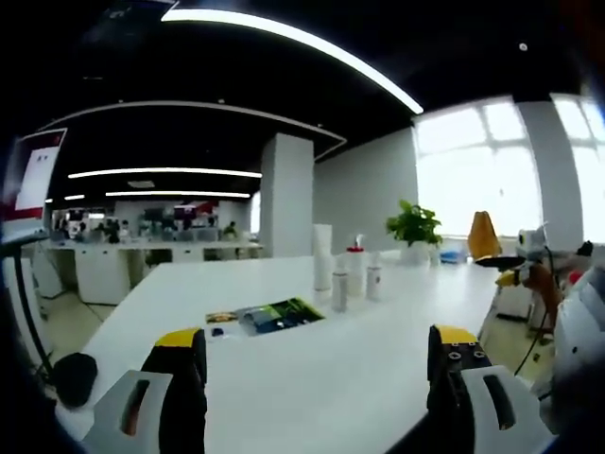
Measured in 3D, the distance from the long white table at (312,377) to the red-collared pump bottle at (355,265) is 358 millimetres.
The range offset of the tall white cylinder at (321,255) beyond the flat green-and-dark printed card at (265,315) is 91 millimetres.
The red-collared pump bottle at (355,265) is more remote from the camera than point (424,329) by 229 millimetres.
Measured from the camera, point (218,392) is 148 millimetres away.
The distance between the lens and the long white table at (312,377) is 194 millimetres.
Of point (452,200) and point (341,218), the more distant from the viewpoint is point (341,218).
As for point (274,163) and point (388,400), the farther away is point (274,163).
